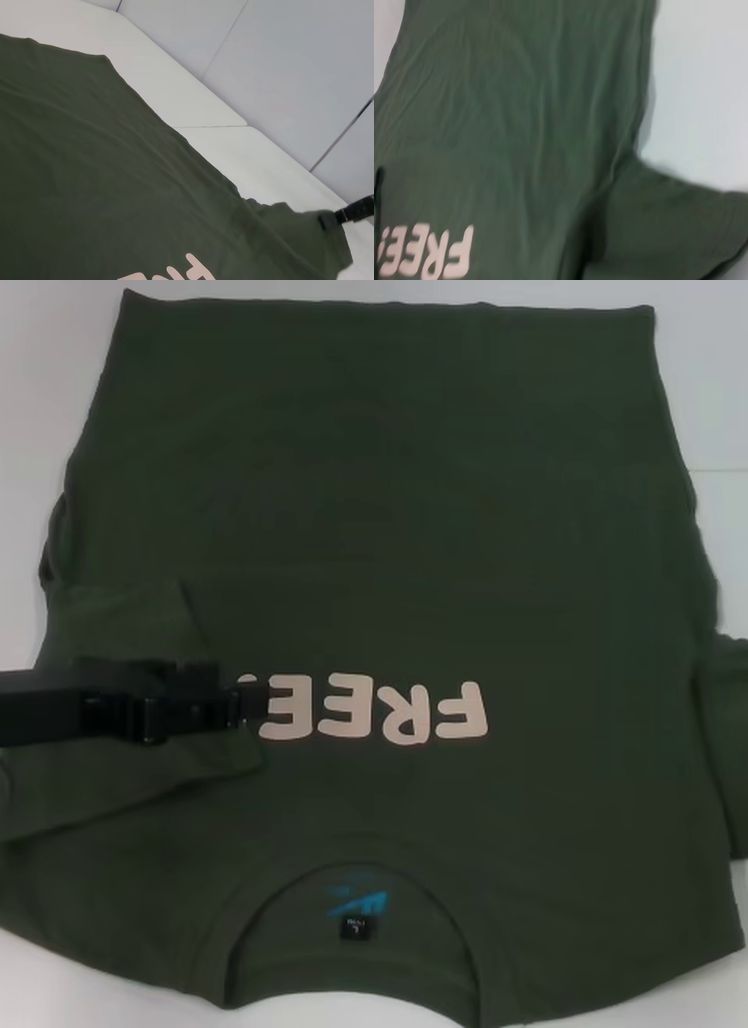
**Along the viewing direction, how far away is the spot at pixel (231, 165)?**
approximately 622 mm

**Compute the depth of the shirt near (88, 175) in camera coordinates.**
approximately 399 mm

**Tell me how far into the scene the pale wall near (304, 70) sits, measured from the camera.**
approximately 791 mm

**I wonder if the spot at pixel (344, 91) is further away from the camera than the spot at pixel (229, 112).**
nope

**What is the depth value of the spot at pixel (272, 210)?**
approximately 547 mm

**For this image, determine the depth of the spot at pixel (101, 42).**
approximately 792 mm

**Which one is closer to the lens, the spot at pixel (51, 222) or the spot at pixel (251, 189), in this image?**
the spot at pixel (51, 222)

